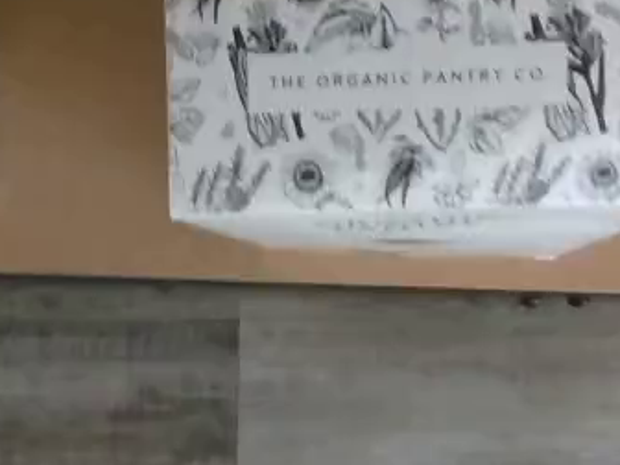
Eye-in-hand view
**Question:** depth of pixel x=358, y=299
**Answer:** Approx. 21 inches.

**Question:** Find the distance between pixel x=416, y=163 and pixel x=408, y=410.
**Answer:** Approx. 11 inches.

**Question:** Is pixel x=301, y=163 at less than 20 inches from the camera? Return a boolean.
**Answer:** True

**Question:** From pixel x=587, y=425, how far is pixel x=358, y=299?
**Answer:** Approx. 5 inches.

